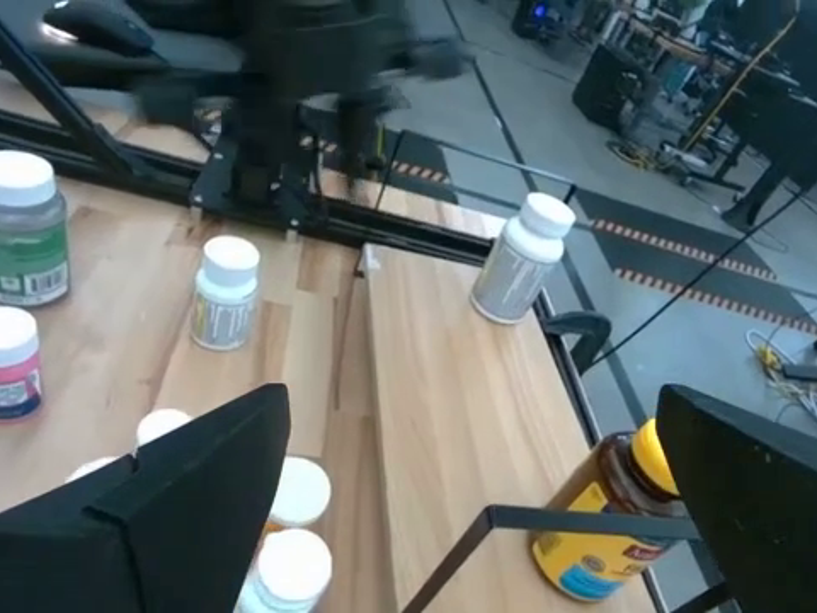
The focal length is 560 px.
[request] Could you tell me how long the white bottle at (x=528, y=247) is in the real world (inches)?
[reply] 5.5 inches
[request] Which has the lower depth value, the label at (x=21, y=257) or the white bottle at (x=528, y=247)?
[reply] The label
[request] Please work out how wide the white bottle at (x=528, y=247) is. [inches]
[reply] 2.4 inches
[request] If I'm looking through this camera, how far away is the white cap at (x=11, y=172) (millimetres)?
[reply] 397 millimetres
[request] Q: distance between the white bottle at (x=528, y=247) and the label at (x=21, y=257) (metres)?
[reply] 0.427 metres
